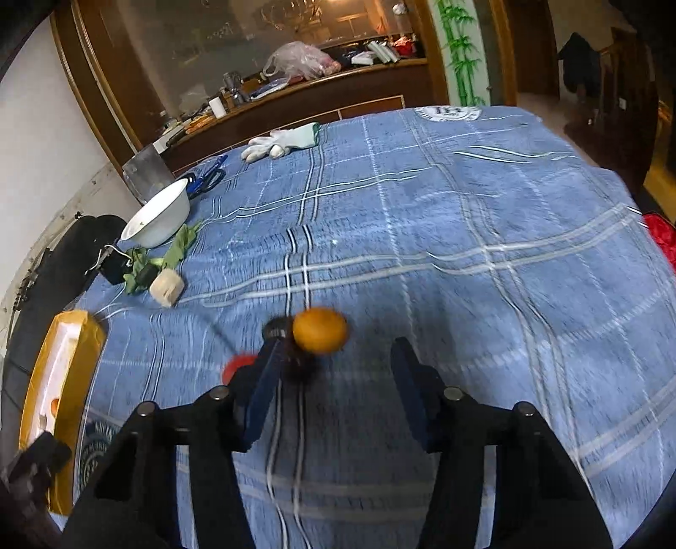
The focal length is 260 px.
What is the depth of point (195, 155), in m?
0.788
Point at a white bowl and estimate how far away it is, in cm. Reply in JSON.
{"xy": [165, 212], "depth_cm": 31.1}
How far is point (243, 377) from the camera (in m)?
0.088
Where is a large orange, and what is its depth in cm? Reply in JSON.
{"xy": [320, 328], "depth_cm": 14.2}
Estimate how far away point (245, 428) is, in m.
0.068
